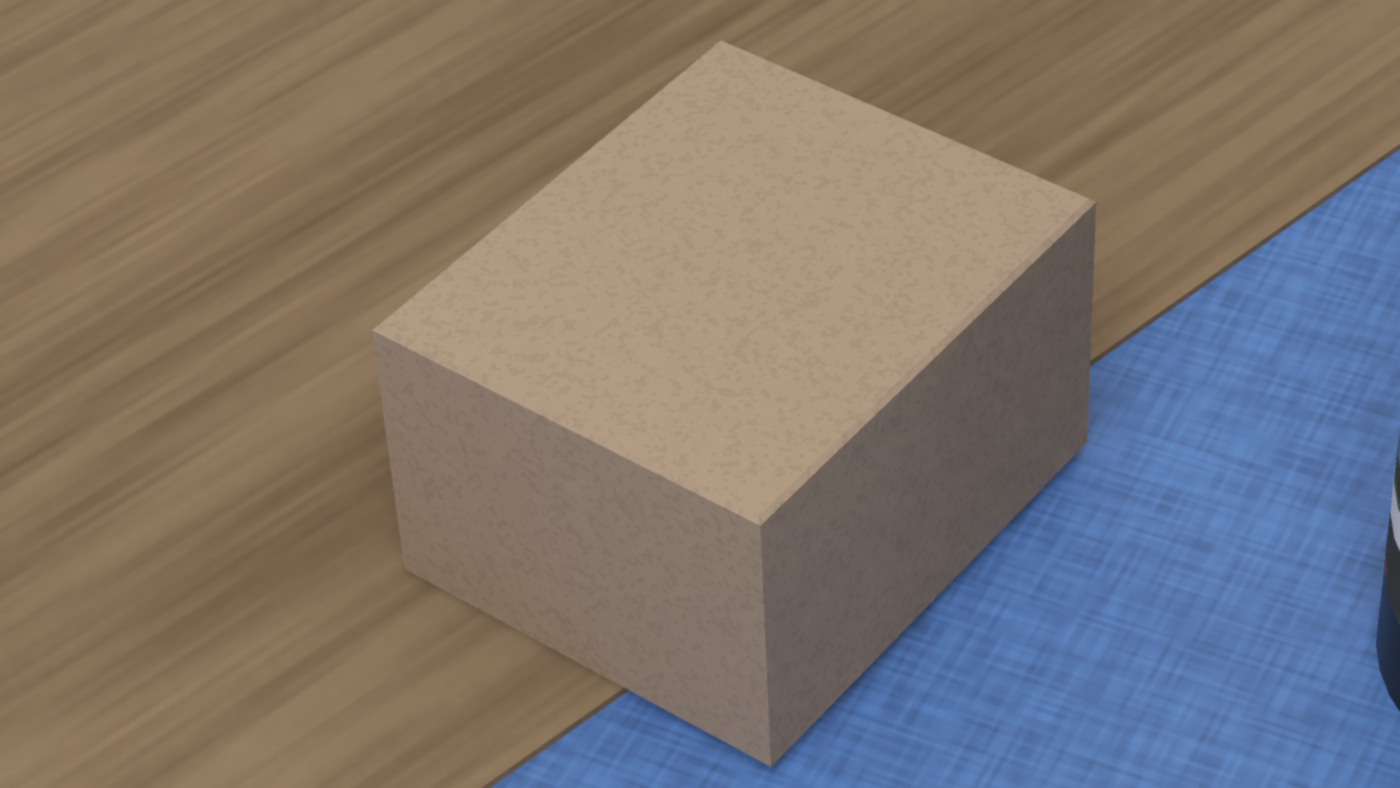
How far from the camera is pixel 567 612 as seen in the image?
52.3 cm

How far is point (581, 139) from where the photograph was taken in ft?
2.025

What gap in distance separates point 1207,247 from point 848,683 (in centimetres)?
11.1

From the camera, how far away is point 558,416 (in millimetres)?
497

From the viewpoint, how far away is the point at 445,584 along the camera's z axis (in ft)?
1.769

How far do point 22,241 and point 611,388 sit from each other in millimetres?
145

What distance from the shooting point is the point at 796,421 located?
0.494 metres

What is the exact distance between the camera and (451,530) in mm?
530

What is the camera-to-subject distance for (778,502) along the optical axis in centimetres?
48.3

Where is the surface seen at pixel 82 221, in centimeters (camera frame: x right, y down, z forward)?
(-10.1, -2.8, 60.7)

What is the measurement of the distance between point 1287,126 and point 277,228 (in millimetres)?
166

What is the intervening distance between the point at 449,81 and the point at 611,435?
0.498 feet

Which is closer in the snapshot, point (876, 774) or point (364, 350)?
point (876, 774)

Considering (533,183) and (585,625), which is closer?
(585,625)

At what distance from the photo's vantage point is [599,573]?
1.679 ft

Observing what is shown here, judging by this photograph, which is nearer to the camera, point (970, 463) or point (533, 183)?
point (970, 463)

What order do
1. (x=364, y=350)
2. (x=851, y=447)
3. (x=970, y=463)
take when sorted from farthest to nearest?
1. (x=364, y=350)
2. (x=970, y=463)
3. (x=851, y=447)

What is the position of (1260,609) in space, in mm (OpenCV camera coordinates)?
(80, 31, 533)

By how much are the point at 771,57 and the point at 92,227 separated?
118 mm

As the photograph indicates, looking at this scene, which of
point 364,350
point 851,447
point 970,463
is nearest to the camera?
point 851,447

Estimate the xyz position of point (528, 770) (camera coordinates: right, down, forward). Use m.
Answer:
(-0.024, 0.052, 0.517)

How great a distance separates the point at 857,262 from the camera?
517 millimetres

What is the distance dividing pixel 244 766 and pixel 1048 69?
194 millimetres
